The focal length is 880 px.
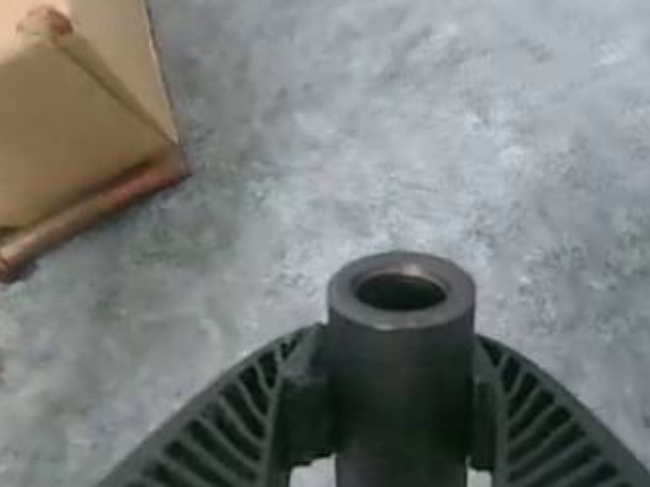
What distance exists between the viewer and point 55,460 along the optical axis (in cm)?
27.4

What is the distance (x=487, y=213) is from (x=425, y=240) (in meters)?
0.020

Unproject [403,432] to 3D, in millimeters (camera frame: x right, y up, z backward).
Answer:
(10, -25, -117)

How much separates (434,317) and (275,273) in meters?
0.162

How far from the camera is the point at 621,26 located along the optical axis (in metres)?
0.260

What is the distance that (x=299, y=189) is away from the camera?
0.282 m

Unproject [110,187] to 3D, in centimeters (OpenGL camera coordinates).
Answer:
(-6.8, 1.8, -29.9)

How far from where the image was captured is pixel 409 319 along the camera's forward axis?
11.2cm

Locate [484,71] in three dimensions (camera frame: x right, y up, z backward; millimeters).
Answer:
(50, 54, -273)

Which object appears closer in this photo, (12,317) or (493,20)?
(493,20)

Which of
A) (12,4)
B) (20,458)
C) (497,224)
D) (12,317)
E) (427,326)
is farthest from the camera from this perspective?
(12,4)

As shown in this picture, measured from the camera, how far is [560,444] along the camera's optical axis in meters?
0.103

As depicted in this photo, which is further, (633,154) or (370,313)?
(633,154)

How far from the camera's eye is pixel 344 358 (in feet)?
0.377

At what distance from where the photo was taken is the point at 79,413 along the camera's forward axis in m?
0.278

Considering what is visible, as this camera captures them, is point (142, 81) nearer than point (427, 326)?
No

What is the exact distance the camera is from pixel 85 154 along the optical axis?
0.288 metres

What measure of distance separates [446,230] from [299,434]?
14.6 centimetres

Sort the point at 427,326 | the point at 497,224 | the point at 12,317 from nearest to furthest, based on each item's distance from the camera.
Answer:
the point at 427,326, the point at 497,224, the point at 12,317

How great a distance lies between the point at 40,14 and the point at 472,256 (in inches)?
5.42

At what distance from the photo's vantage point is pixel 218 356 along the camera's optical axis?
0.268 meters

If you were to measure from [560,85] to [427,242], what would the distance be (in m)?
0.063

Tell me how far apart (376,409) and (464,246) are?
0.140 m
